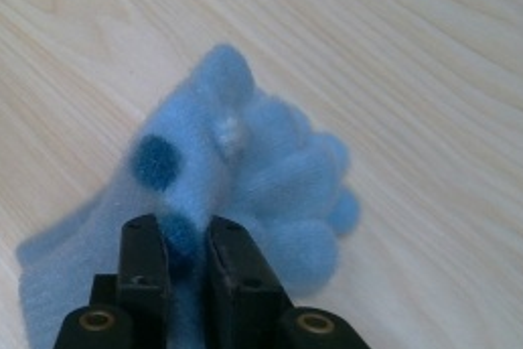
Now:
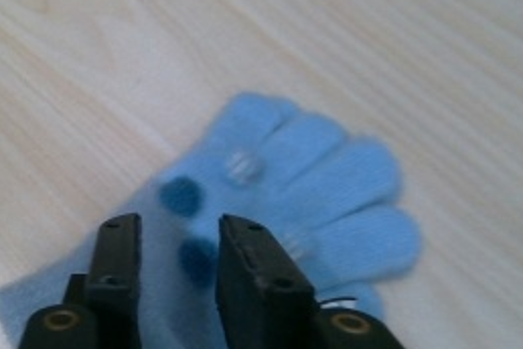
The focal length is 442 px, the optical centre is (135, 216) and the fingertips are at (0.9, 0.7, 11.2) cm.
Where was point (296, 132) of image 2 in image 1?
[262, 115]
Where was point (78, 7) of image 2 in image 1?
[81, 8]
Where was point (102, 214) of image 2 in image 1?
[98, 182]
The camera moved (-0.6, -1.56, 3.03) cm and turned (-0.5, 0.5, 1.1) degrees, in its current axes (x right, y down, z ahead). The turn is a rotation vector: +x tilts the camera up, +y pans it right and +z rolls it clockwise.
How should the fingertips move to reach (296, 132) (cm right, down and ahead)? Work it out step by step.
In image 1: (262, 115)
Lens distortion: small
Corrected for the turn = (262, 115) rotated by (0.5, -0.5, -1.1) degrees = (256, 109)
Shift in x = 256 - 296 = -40 px
Pixels from centre = 256 - 135 = 121 px
Depth = (focal length · move right - pixels from centre · move ahead) / shift = (442 · (-0.6) - 121 · 3.03) / (-40) = (-265.2 - 366.63) / (-40) = -631.83 / (-40) = 15.8 cm
Right of the camera = (x - centre x) · depth / focal length = (296 - 135) · 15.8 / 442 = 5.8 cm
Down from the camera = (y - centre y) · depth / focal length = (132 - 216) · 15.8 / 442 = -3.0 cm
Offset = (right, down, depth) - fingertips = (5.8, -3.0, 15.8) - (0.9, 0.7, 11.2) = (4.9, -3.7, 4.6) cm
Between the fingers? no
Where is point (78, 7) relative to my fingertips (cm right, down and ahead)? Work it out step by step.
In image 1: (81, 8)
Lens distortion: small
Corrected for the turn = (81, 8) rotated by (0.5, -0.5, -1.1) degrees = (73, 4)
Shift in x = 73 - 78 = -5 px, too small to triangulate
Estimated depth ≈ 18.5 cm
Right of the camera = (x - centre x) · depth / focal length = (78 - 135) · 18.5 / 442 = -2.4 cm
Down from the camera = (y - centre y) · depth / focal length = (7 - 216) · 18.5 / 442 = -8.7 cm
Offset = (right, down, depth) - fingertips = (-2.4, -8.7, 18.5) - (0.9, 0.7, 11.2) = (-3.3, -9.4, 7.3) cm
Between the fingers? no
